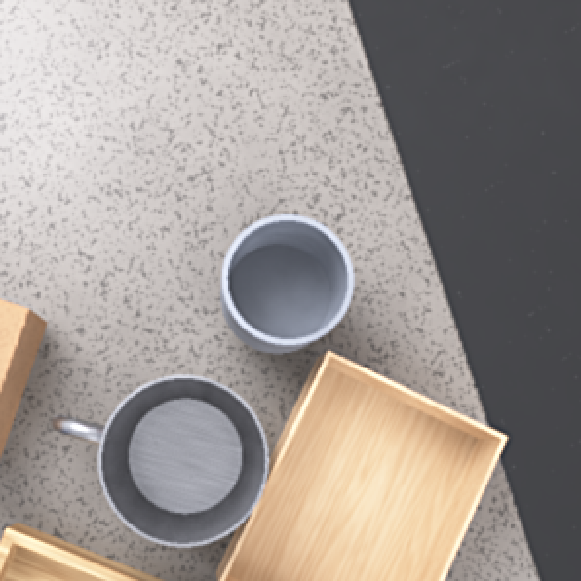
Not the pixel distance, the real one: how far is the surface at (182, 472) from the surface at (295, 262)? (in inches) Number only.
6
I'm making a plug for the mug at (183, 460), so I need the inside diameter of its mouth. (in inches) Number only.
4
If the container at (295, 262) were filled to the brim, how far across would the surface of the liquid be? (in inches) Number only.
3
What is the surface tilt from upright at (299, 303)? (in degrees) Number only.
90
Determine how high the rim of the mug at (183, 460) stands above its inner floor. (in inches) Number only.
4
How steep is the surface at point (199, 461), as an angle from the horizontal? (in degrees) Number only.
0
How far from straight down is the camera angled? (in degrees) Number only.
11
